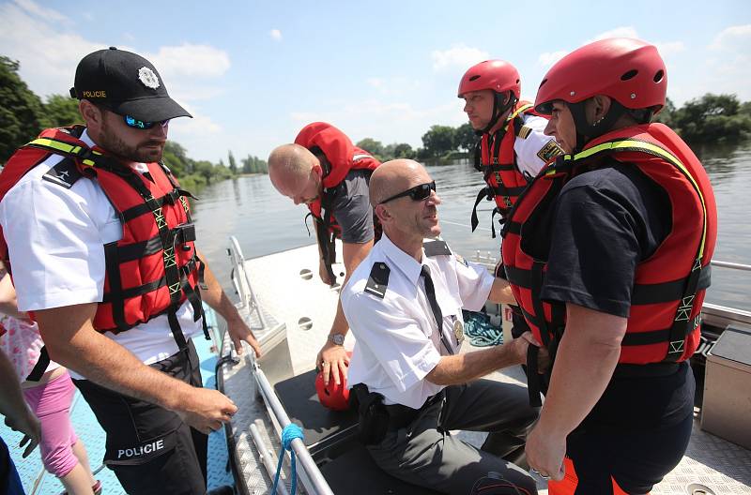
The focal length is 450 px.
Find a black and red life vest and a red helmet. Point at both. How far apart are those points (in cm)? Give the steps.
Black and red life vest: pixel (655, 274), depth ≈ 81.1 cm
Red helmet: pixel (606, 75), depth ≈ 87.8 cm
Offset in the image plane ≈ 39.1 cm
Depth offset = 87.8 - 81.1 = 6.7 cm
Straight-line distance = √(offset in the image plane² + depth offset²) = √(39.1² + 6.7²) = 39.7 cm
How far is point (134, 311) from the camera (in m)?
1.144
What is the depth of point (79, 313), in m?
0.983
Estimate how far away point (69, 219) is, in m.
0.992
